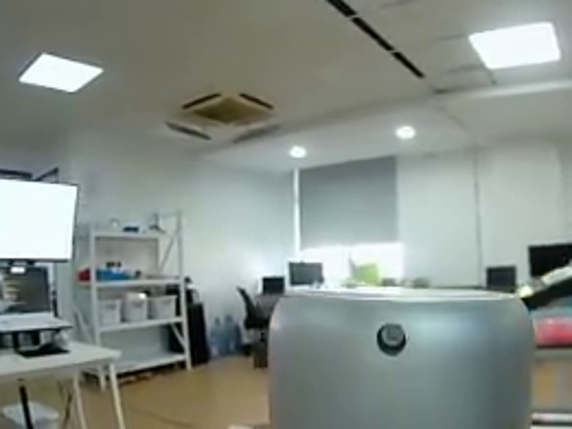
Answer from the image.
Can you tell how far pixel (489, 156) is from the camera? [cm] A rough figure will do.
It's 464 centimeters away.
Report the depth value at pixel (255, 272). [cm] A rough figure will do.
It's about 594 centimeters away.
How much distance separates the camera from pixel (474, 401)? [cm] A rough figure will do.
Estimated at 7 centimeters.
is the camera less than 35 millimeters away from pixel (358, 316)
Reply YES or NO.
NO.
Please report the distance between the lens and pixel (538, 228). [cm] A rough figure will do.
Approximately 423 centimeters.
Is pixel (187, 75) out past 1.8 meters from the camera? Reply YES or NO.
YES.
